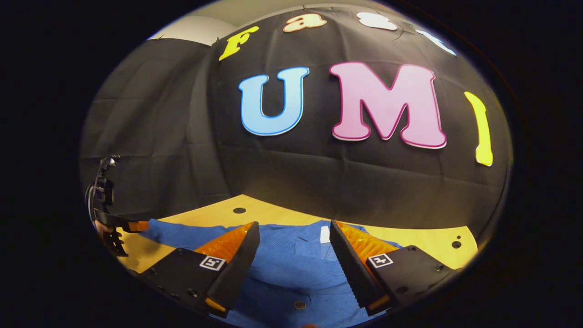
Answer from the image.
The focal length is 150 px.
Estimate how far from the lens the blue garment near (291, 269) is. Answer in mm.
About 231 mm.
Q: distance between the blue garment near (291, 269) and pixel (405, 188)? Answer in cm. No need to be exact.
About 39 cm apart.
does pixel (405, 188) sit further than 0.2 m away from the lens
yes
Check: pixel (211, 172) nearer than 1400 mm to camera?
yes
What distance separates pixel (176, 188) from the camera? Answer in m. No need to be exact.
It's 0.62 m away.
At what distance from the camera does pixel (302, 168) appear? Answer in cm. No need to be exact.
It's 49 cm away.
